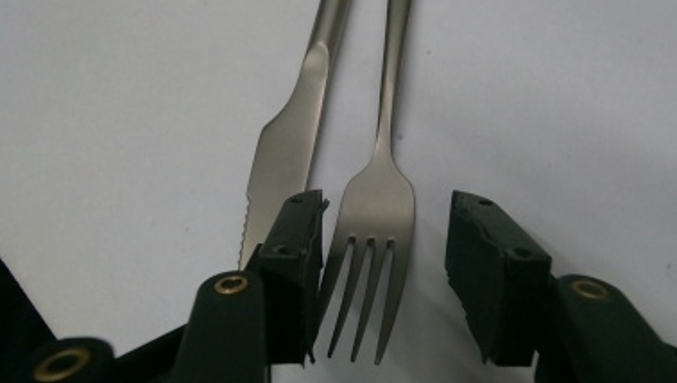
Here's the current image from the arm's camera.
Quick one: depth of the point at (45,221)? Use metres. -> 0.144
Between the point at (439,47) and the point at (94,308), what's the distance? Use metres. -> 0.147
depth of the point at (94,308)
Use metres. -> 0.127
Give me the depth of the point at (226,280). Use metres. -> 0.070
